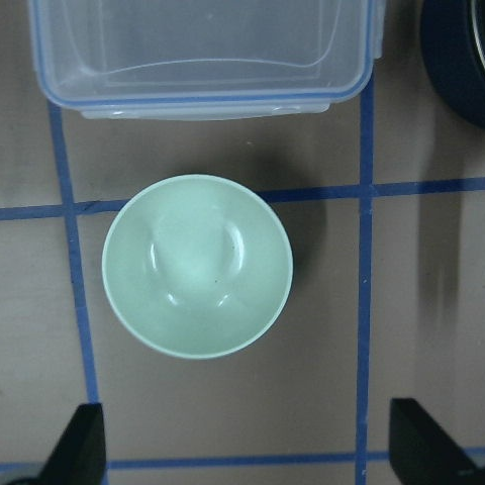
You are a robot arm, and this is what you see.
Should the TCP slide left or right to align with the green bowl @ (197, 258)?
left
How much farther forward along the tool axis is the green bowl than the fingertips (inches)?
approximately 8.9 inches
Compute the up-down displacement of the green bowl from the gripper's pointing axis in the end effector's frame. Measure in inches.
up: 0.9 inches
